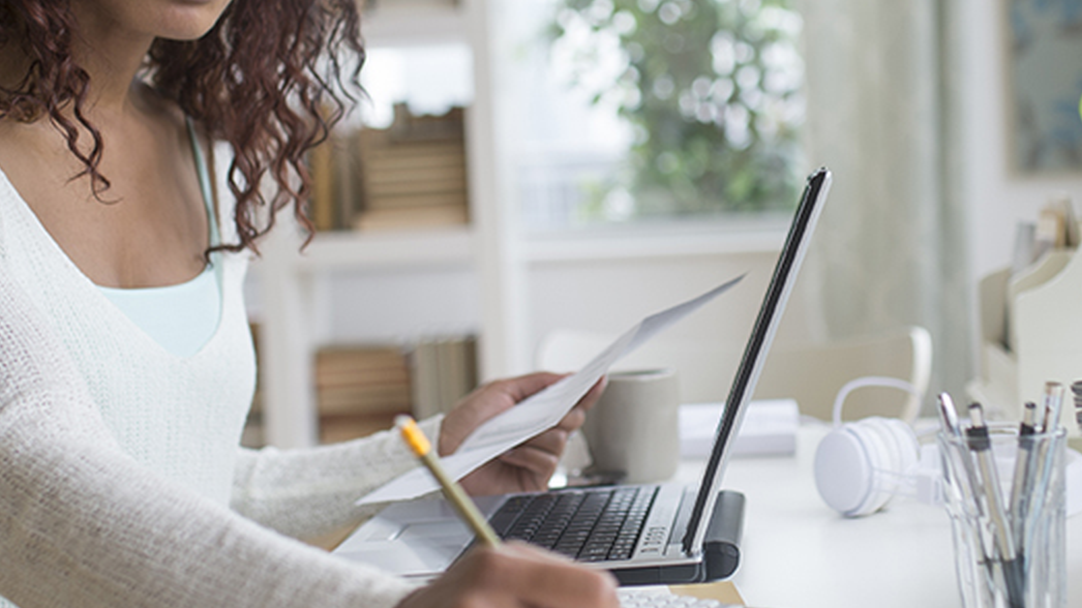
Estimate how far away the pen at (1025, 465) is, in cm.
80.5
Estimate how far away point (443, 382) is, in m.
3.19
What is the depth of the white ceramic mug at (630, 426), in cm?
136.7
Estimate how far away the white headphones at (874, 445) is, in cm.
119.9
